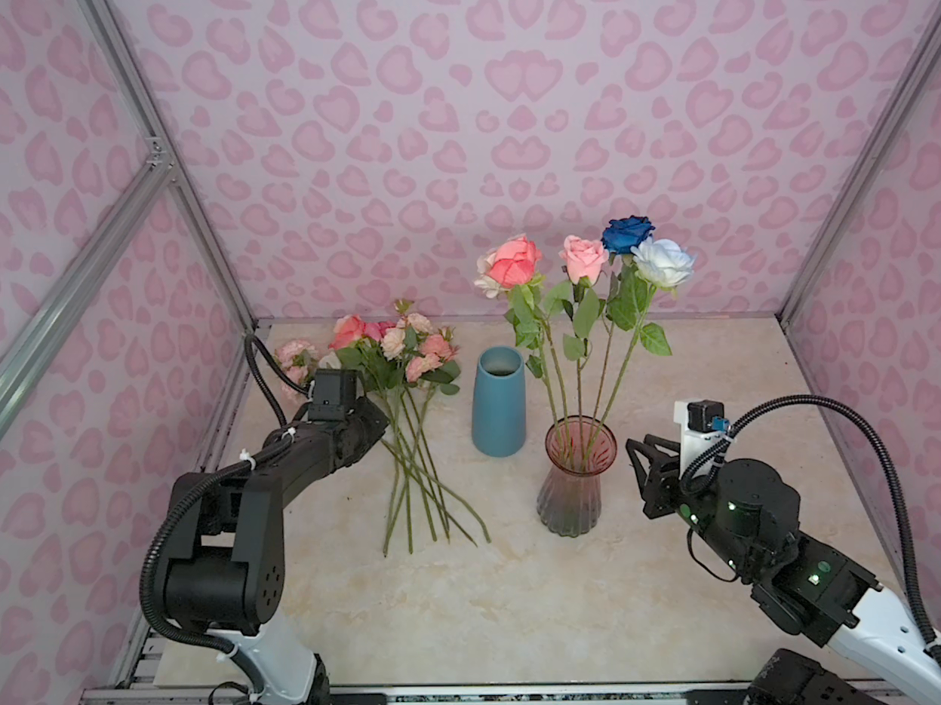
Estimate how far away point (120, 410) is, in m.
0.871
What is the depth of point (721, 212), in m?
1.073
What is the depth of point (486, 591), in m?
0.869
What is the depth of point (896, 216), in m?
0.947
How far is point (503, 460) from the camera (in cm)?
100.6
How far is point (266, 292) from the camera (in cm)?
121.5
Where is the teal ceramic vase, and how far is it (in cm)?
(499, 400), 91.2 cm
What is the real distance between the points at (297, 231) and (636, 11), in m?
0.696
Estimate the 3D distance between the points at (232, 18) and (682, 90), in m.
0.690
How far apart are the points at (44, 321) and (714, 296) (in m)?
1.172
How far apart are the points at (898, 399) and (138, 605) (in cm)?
129.7
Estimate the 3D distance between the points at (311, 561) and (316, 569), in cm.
1.7
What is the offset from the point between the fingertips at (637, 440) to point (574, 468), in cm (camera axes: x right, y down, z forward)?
-7.9, 3.9, 1.4
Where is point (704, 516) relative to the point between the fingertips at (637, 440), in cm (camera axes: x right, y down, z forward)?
4.0, 6.6, -12.4
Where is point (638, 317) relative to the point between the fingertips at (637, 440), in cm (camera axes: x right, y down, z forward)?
-0.4, -15.9, -1.9
